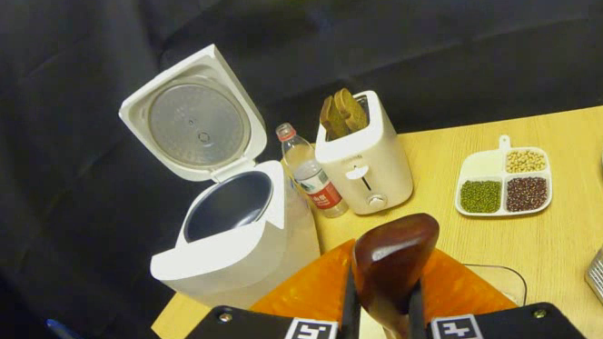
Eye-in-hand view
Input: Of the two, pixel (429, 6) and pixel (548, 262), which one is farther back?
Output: pixel (429, 6)
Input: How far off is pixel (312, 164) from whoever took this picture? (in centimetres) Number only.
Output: 50.9
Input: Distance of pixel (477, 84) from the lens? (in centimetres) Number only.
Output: 55.3
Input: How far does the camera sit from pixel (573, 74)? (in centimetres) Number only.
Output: 39.8
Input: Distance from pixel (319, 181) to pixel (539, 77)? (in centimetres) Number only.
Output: 54.7
